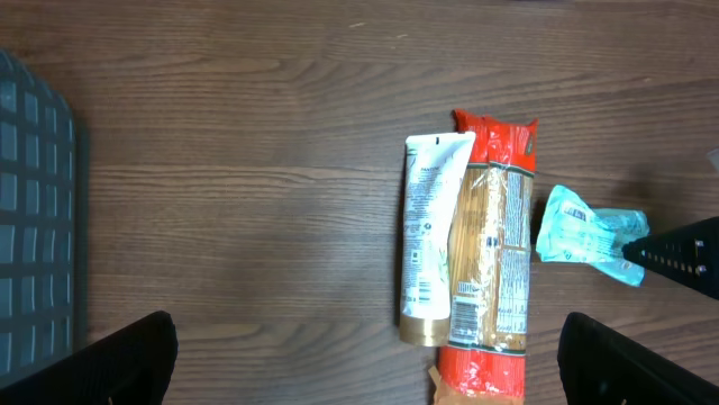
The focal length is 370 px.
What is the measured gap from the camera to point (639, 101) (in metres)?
0.438

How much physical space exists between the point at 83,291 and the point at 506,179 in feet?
1.418

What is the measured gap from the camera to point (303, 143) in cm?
39.5

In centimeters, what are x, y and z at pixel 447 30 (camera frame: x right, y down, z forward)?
(10.0, -20.3, 42.7)

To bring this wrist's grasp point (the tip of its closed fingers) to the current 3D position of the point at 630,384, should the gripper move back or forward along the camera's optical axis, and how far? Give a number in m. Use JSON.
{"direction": "back", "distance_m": 0.032}

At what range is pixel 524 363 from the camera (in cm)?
35.1

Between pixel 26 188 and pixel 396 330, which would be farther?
pixel 396 330

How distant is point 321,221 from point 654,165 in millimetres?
397

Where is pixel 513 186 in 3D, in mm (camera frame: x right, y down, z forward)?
(154, -18, 369)

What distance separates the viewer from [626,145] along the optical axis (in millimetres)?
428

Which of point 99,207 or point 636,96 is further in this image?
point 636,96

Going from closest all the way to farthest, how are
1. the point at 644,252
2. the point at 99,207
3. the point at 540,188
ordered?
the point at 644,252
the point at 99,207
the point at 540,188

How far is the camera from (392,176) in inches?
15.71

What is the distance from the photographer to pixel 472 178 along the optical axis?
0.371 meters

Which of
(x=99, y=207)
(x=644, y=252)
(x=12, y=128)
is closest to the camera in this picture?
(x=12, y=128)

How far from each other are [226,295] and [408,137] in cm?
25.2

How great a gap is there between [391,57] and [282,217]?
8.58 inches

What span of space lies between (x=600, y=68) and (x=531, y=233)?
22.4 cm

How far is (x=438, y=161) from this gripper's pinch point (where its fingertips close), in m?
0.294

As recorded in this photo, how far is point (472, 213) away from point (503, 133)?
0.090 metres

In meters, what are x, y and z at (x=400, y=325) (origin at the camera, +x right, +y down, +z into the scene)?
(0.037, 0.117, 0.351)

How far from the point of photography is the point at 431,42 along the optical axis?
423 mm

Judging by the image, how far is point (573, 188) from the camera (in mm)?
416

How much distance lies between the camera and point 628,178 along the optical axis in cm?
42.3

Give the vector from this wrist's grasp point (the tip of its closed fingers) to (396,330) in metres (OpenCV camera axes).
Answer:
(0.036, 0.098, 0.285)

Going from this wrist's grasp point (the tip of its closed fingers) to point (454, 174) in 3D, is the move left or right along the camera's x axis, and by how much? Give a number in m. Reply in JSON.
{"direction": "right", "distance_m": 0.092}

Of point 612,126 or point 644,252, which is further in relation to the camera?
point 612,126
